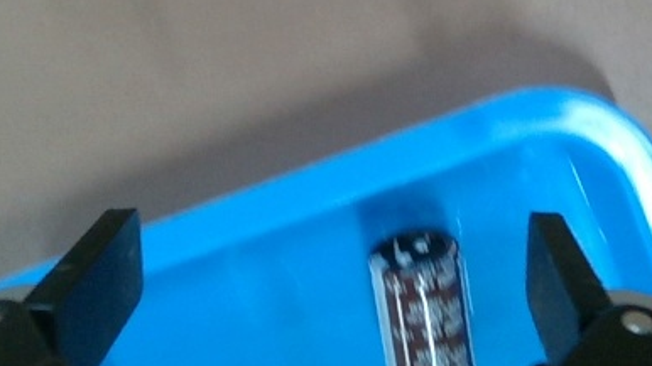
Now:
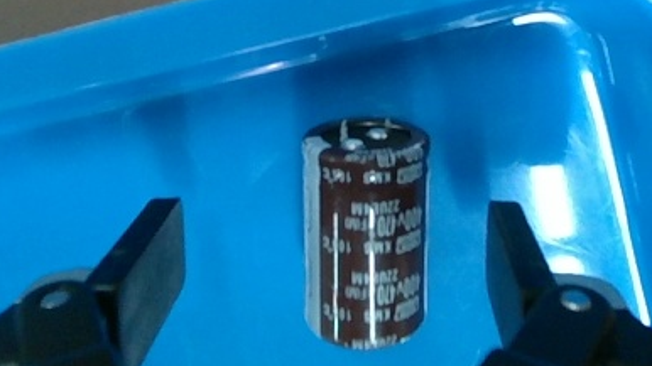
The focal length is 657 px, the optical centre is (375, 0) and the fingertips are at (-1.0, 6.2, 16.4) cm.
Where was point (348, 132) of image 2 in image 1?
[399, 247]
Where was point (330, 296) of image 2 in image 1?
out of view
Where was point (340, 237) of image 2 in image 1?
[405, 330]
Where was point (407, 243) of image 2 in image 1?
[453, 328]
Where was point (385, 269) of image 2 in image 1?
[440, 347]
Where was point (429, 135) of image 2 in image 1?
[458, 244]
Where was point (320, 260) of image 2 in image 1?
[393, 346]
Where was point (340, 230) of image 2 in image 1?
[404, 324]
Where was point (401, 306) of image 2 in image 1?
out of view
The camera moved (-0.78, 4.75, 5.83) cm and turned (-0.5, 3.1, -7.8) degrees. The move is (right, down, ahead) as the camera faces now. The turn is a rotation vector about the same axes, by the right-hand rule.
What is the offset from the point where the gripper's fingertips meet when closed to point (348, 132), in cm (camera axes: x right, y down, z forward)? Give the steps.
Match in image 1: (399, 247)
Lens distortion: small
Without the rotation = (399, 247) rotated by (0.5, -3.1, 7.8) degrees = (330, 239)
Parallax in y = 239 − 132 = 107 px
Pixels from centre = 239 − 0 = 239 px
Depth = (focal length × move down − pixels from centre × move ahead) / parallax = (657 × 4.75 − 239 × 5.83) / 107 = (3120.75 − 1393.37) / 107 = 1727.38 / 107 = 16.1 cm
Right of the camera = (x − centre x) × depth / focal length = (348 − 375) × 16.1 / 657 = -0.7 cm
Down from the camera = (y − centre y) × depth / focal length = (132 − 0) × 16.1 / 657 = 3.2 cm
From the fingertips = (right, down, depth) − fingertips = (-0.7, 3.2, 16.1) − (-1.0, 6.2, 16.4) = (0.3, -3.0, -0.3) cm
If I closed now, would that point be between the fingertips? no
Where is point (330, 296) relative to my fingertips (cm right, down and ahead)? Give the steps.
Match in image 1: out of view, so can't triangulate
Depth by eye ≈ 14.8 cm
Right of the camera = (x − centre x) × depth / focal length = (330 − 375) × 14.8 / 657 = -1.0 cm
Down from the camera = (y − centre y) × depth / focal length = (296 − 0) × 14.8 / 657 = 6.7 cm
From the fingertips = (right, down, depth) − fingertips = (-1.0, 6.7, 14.8) − (-1.0, 6.2, 16.4) = (0.0, 0.5, -1.6) cm
If I closed now, would that point be between the fingertips? yes
